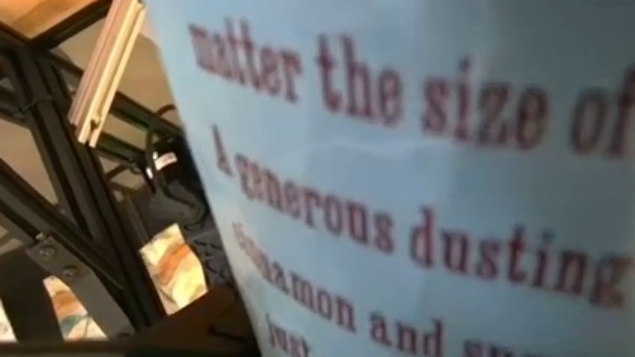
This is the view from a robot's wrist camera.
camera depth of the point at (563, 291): 1.6 in.
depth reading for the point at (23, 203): 14.6 in.
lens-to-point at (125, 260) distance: 17.5 in.
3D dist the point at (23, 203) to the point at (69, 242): 1.8 in.
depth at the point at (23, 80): 18.2 in.
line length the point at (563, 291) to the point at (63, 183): 17.9 in.
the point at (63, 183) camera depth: 17.1 in.
